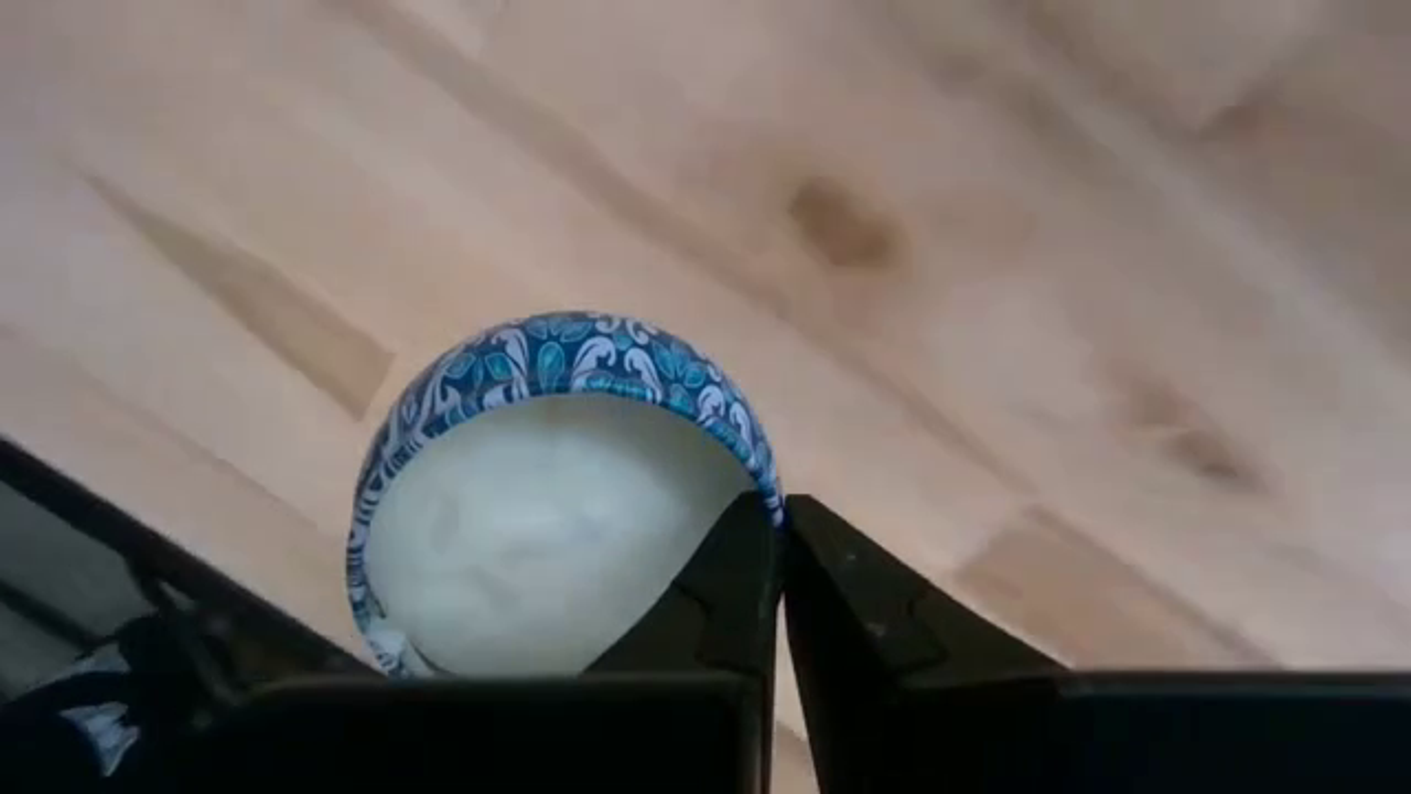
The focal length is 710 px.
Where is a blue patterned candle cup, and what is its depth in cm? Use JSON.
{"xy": [569, 444], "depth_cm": 9.9}
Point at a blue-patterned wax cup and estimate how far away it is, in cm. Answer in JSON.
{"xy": [565, 351], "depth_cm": 8.9}
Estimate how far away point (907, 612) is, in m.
0.067
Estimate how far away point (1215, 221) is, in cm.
18.5
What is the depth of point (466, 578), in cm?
10.1
